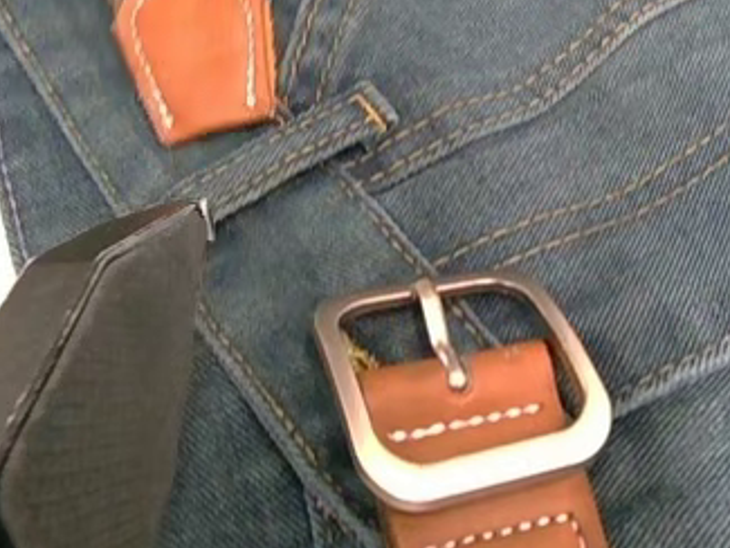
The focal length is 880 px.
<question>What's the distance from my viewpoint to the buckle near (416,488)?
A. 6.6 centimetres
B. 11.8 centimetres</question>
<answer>B. 11.8 centimetres</answer>
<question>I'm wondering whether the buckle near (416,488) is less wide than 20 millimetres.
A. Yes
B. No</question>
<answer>B. No</answer>
